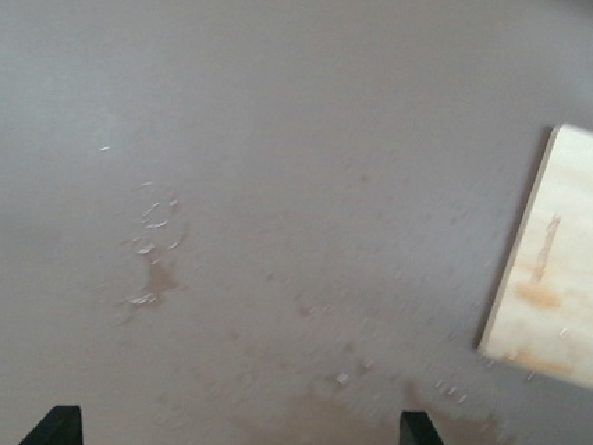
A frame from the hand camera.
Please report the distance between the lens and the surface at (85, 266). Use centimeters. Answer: 52.7 centimeters
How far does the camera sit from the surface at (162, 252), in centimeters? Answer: 53.2 centimeters
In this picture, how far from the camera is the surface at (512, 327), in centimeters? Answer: 54.4 centimeters
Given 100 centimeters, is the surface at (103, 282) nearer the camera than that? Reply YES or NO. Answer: YES
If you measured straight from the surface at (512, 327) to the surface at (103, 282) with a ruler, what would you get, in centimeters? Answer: 41.2 centimeters
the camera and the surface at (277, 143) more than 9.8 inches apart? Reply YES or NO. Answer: YES
